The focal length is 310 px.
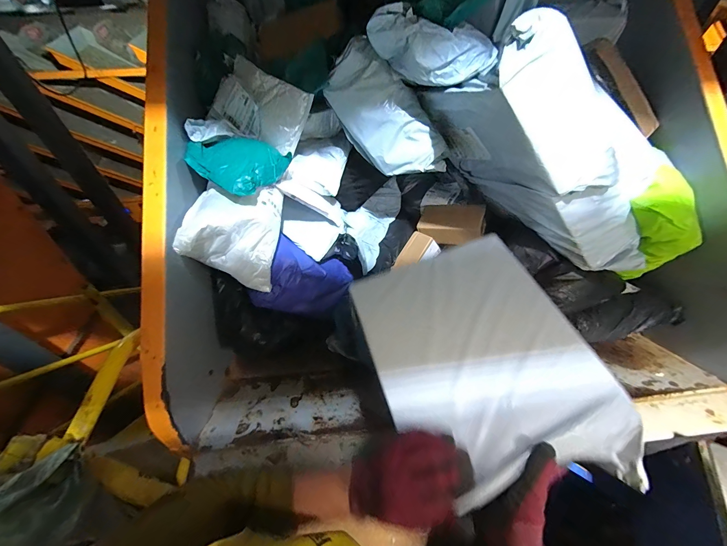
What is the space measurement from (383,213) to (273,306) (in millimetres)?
372

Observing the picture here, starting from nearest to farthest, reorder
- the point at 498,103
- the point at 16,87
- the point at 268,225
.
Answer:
the point at 498,103
the point at 268,225
the point at 16,87

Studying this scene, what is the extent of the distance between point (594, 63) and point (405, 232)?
1.617 ft

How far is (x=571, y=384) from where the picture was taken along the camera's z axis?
0.363 m

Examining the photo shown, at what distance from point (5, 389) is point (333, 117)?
4.464 feet

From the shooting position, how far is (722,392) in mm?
574

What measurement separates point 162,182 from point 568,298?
74.7 centimetres

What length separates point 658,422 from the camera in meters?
0.545

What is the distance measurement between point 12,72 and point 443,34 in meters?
1.398

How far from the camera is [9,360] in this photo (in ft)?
3.916

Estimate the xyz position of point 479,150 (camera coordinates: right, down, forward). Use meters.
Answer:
(0.212, -0.223, 0.559)

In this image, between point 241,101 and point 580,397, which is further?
point 241,101

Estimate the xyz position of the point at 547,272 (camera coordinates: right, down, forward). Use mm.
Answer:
(361, 0, 603)

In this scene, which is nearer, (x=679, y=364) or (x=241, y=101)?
(x=241, y=101)

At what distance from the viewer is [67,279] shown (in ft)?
4.459

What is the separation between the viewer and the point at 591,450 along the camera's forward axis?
352 mm

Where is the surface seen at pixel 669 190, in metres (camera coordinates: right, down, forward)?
(0.542, -0.146, 0.543)

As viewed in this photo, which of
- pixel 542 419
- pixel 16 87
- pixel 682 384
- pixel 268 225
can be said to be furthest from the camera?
pixel 16 87

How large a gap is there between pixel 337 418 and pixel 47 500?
0.381 m

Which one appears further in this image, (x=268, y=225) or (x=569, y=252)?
(x=569, y=252)

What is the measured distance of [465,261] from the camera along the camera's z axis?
0.480 meters

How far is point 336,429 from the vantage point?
0.536 m

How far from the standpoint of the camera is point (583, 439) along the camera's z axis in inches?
13.43
